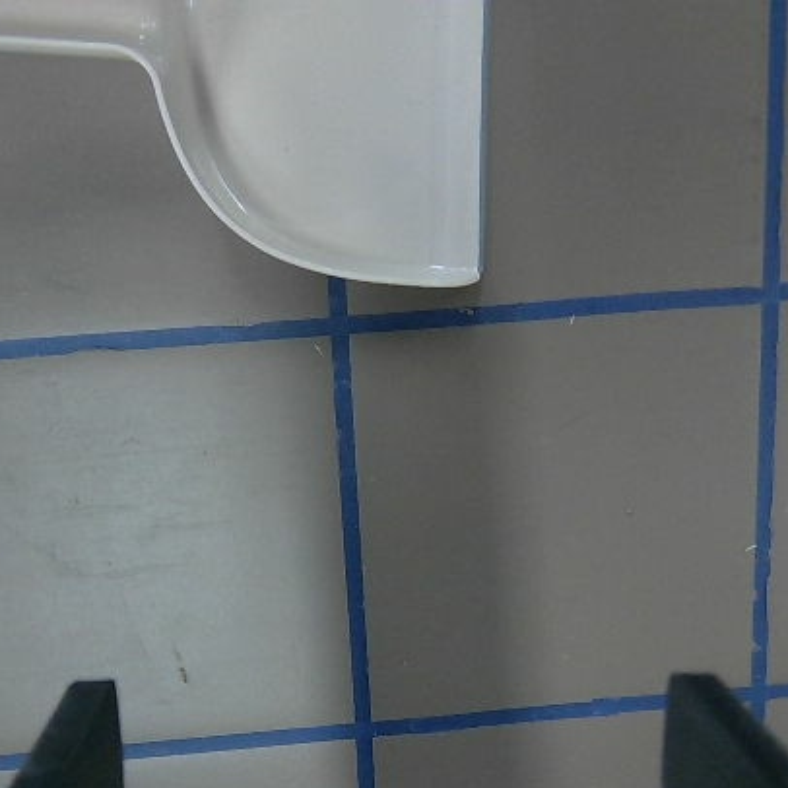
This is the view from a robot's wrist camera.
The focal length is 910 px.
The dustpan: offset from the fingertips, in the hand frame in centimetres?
left: 2.0, up: 14.9, forward: 34.1
